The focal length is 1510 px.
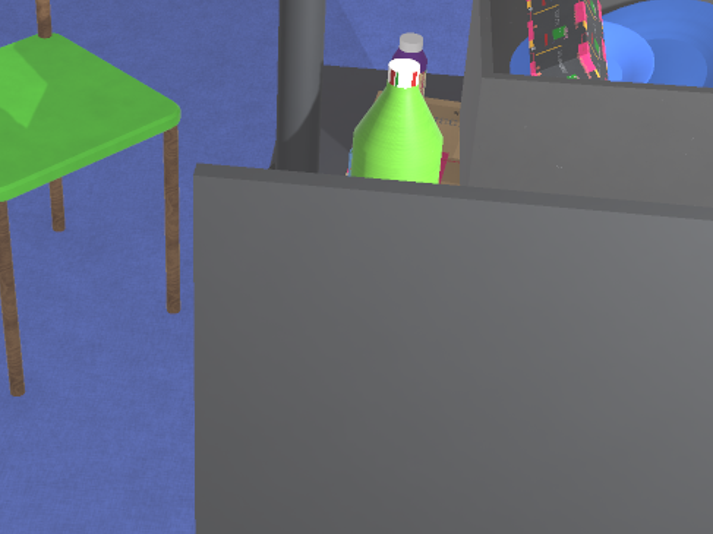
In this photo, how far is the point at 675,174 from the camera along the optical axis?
1680mm

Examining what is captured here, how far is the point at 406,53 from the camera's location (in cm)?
194.6

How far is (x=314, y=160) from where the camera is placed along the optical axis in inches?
62.32

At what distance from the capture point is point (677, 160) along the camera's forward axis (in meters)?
1.67

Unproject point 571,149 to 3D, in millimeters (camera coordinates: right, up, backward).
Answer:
(234, 128, -1667)

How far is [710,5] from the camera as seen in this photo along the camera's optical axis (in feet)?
5.90

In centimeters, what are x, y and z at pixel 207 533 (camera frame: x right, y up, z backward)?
(-15.1, -27.0, -151.3)

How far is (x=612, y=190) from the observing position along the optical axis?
1.70 metres

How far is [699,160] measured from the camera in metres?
1.67

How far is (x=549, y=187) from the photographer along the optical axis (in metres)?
1.70

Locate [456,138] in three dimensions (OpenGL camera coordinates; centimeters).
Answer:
(12.7, 16.5, -194.5)

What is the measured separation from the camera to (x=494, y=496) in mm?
1452
